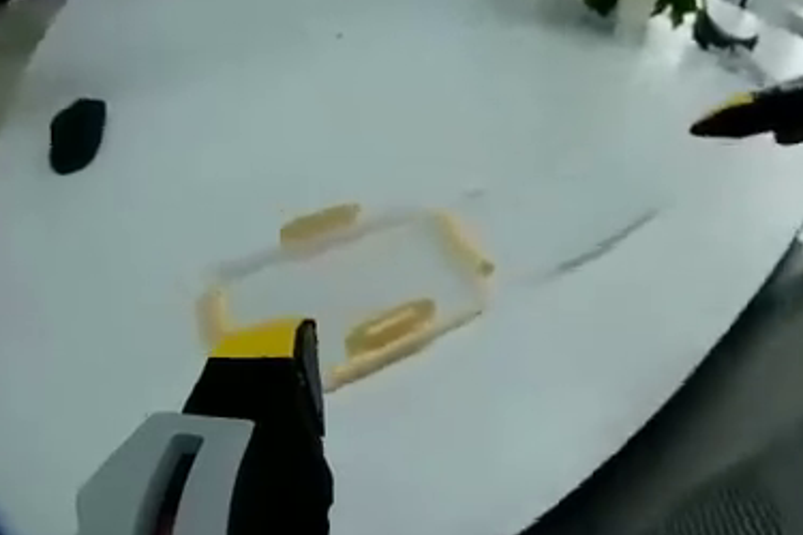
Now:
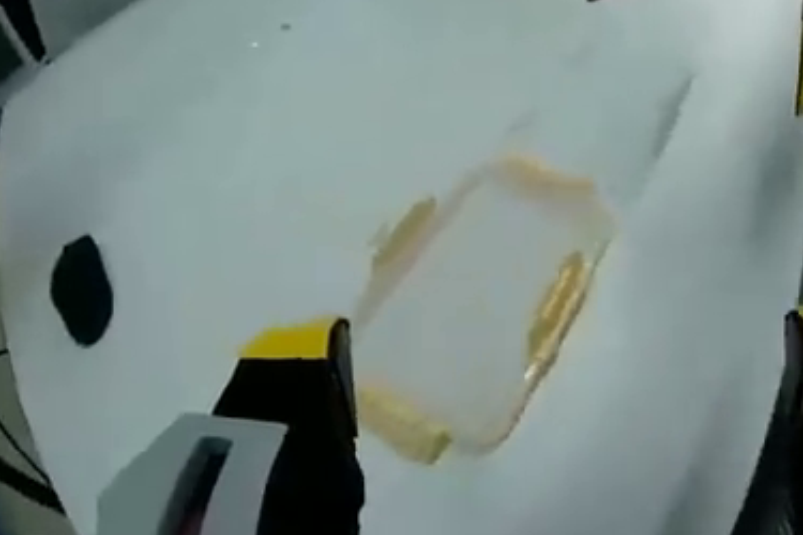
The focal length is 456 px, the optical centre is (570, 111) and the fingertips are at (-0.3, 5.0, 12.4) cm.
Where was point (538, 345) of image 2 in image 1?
[355, 352]
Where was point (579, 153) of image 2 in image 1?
[503, 236]
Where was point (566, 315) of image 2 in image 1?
[394, 348]
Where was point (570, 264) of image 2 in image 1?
[418, 307]
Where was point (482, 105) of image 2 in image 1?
[451, 166]
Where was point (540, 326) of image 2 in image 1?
[361, 338]
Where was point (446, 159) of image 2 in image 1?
[392, 191]
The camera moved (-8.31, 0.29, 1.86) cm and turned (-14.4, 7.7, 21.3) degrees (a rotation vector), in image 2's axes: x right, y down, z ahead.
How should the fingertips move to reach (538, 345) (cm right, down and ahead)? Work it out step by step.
Same point in image 1: (355, 352)
Lens distortion: too large to triangulate
Depth ≈ 20.1 cm
Right of the camera ≈ -1.5 cm
Down from the camera ≈ 11.4 cm
Offset = (right, down, depth) - fingertips = (-1.5, 11.4, 20.1) - (-0.3, 5.0, 12.4) = (-1.2, 6.4, 7.7) cm
Between the fingers? no
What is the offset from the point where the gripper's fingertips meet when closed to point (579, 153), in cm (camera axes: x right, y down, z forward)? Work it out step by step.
Same point in image 1: (503, 236)
Lens distortion: small
Without the rotation = (503, 236) rotated by (14.4, -7.7, -21.3) degrees = (473, 149)
Parallax in x = 473 - 579 = -106 px
Pixels from centre = 473 - 570 = -97 px
Depth = (focal length * move right - pixels from centre * move ahead) / parallax = (456 * (-8.31) - (-97) * 1.86) / (-106) = (-3789.36 - (-180.42)) / (-106) = -3608.94 / (-106) = 34.0 cm
Right of the camera = (x - centre x) * depth / focal length = (579 - 570) * 34.0 / 456 = 0.7 cm
Down from the camera = (y - centre y) * depth / focal length = (153 - 111) * 34.0 / 456 = 3.1 cm
Offset = (right, down, depth) - fingertips = (0.7, 3.1, 34.0) - (-0.3, 5.0, 12.4) = (1.0, -1.9, 21.6) cm
Between the fingers? no
